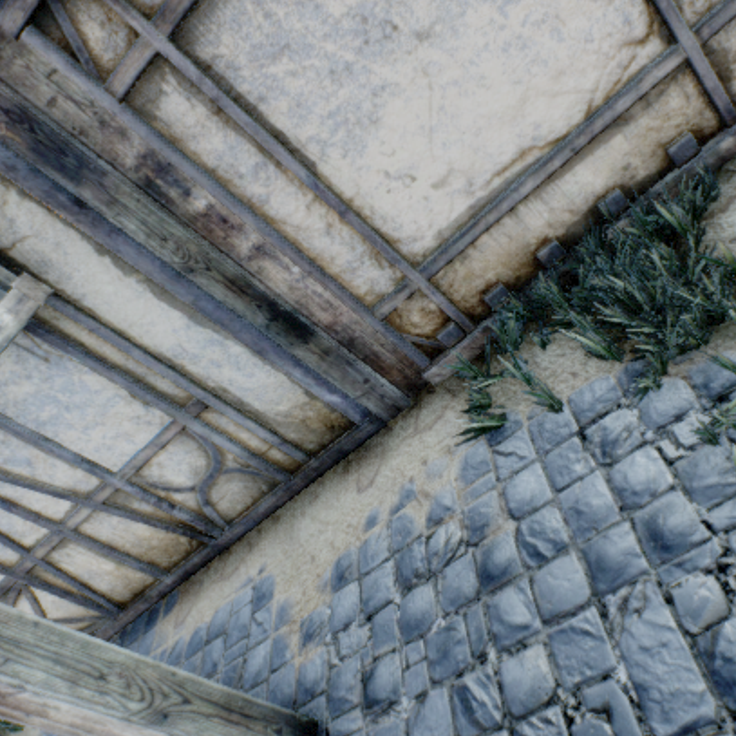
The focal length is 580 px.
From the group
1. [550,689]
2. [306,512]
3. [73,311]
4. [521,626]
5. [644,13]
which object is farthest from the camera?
[306,512]

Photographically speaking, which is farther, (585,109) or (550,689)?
(585,109)

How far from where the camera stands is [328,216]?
3137mm

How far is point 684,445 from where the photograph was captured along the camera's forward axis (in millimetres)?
2295

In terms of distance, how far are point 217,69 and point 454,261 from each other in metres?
1.58

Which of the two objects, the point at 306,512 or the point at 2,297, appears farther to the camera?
the point at 306,512

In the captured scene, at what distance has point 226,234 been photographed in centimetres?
318

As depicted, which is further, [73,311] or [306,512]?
[306,512]

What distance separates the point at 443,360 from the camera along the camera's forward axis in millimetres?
3690

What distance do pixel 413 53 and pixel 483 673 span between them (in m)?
2.77

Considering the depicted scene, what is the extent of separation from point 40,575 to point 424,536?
3.44 metres

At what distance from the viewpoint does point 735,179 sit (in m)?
2.87

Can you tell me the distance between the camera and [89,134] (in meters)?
2.84

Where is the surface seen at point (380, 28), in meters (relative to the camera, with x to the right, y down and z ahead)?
(0.06, -1.58, 2.59)

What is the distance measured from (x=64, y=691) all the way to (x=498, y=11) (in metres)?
3.33

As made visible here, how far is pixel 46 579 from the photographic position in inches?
191

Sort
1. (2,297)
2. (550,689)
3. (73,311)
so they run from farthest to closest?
1. (73,311)
2. (2,297)
3. (550,689)

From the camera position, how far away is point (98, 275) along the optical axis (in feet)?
10.7

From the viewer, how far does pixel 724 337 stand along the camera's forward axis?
7.95ft

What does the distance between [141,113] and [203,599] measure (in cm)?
344

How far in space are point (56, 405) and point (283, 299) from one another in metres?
1.66

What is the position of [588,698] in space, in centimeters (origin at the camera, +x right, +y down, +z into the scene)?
(78, 115, 206)

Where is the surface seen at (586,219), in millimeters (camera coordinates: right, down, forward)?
(1253, -853, 3205)
